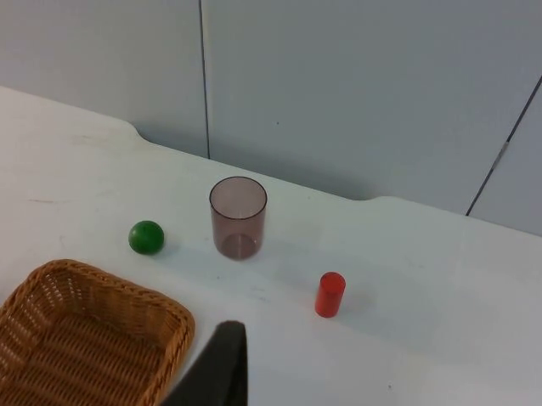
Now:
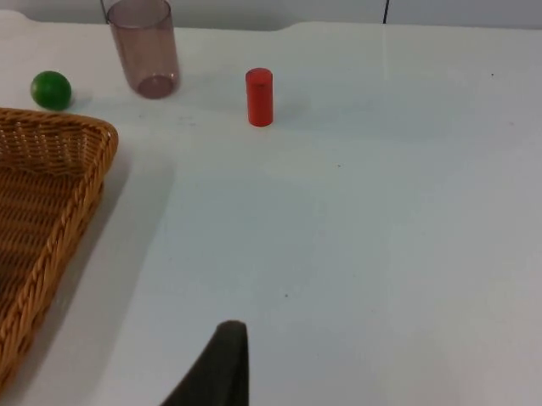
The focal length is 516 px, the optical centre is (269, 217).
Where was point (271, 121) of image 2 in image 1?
[335, 315]
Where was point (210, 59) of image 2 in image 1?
[293, 221]
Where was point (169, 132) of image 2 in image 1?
[240, 303]
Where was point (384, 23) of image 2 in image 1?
[467, 215]
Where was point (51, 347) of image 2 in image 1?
out of view
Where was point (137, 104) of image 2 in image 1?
[218, 263]
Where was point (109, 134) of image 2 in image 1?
[187, 326]
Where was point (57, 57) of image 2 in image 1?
[158, 189]
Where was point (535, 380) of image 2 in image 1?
out of view
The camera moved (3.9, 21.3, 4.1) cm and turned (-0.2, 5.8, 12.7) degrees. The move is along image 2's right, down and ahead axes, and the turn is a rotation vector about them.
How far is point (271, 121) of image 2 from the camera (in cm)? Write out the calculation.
Same point in image 1: (335, 315)
Lens distortion: small
Corrected for the turn = (335, 315) rotated by (0.2, -5.8, -12.7) degrees = (302, 301)
Shift in y = 301 − 121 = 180 px
Pixels from centre = 301 − 217 = 84 px
Depth = (focal length × move down − pixels from centre × move ahead) / shift = (516 × 21.3 − 84 × 4.1) / 180 = (10990.8 − 344.4) / 180 = 10646.4 / 180 = 59.1 cm
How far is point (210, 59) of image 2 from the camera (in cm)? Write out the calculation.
Same point in image 1: (293, 221)
Lens distortion: small
Corrected for the turn = (293, 221) rotated by (0.2, -5.8, -12.7) degrees = (241, 220)
Shift in y = 220 − 59 = 161 px
Pixels from centre = 220 − 217 = 3 px
Depth = (focal length × move down − pixels from centre × move ahead) / shift = (516 × 21.3 − 3 × 4.1) / 161 = (10990.8 − 12.3) / 161 = 10978.5 / 161 = 68.2 cm
